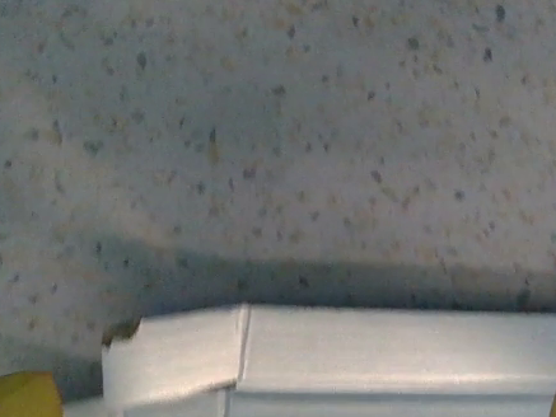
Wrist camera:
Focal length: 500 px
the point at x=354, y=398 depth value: 15 cm.
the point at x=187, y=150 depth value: 13 cm.
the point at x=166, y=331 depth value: 12 cm.
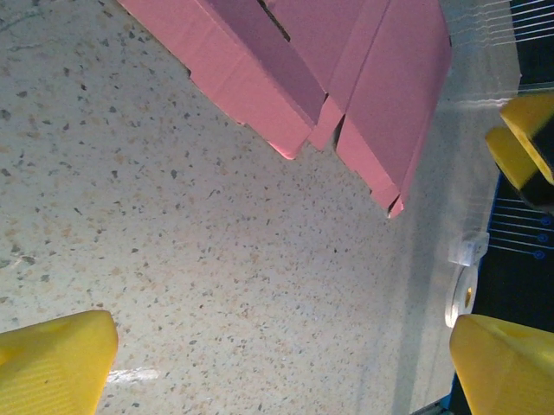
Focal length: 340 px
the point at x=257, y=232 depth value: 21 cm.
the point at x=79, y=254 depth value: 14 cm.
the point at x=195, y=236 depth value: 18 cm.
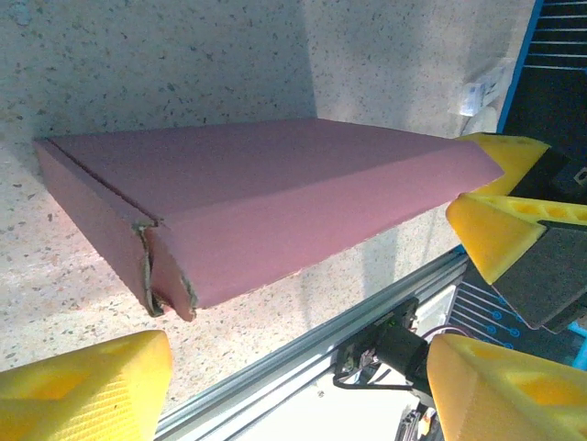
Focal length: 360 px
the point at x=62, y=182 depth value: 15 cm.
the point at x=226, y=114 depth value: 24 cm.
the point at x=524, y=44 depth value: 59 cm.
